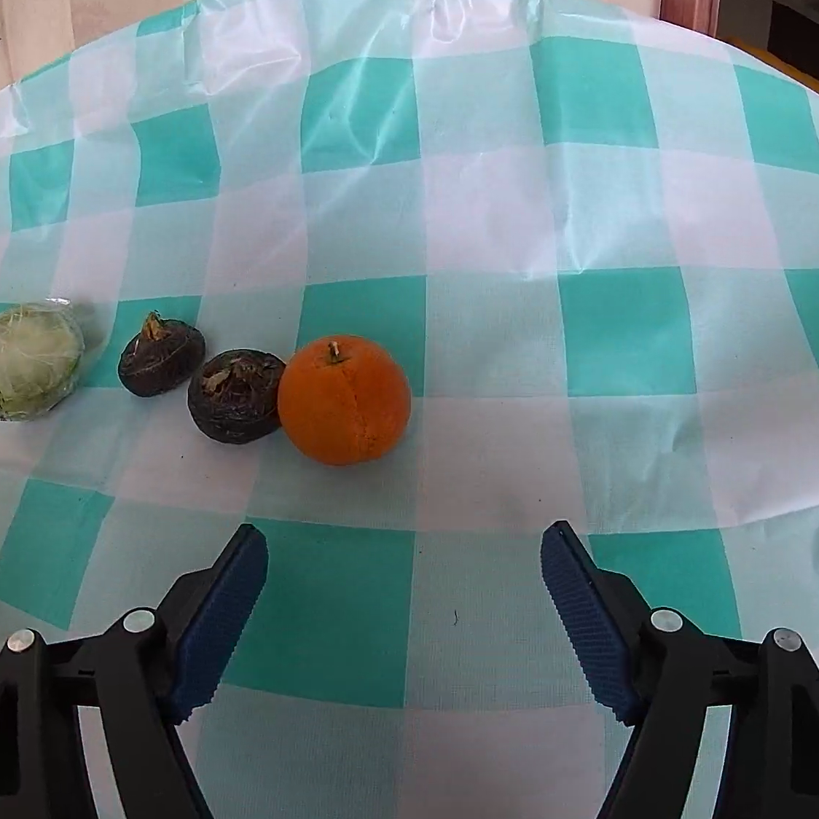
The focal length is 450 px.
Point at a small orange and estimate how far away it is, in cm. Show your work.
Location: (345, 401)
Opposite edges: (277, 400), (410, 400)
Size in pixels = 410 - 277 = 133 px
True size ≈ 4.3 cm
Depth = focal length · true size / size in pixels = 450 · 4.3 / 133 = 14.5 cm
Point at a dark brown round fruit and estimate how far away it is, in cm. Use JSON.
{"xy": [232, 398], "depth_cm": 15.0}
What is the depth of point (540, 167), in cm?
16.7
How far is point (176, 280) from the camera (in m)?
0.207
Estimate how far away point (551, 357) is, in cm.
17.1
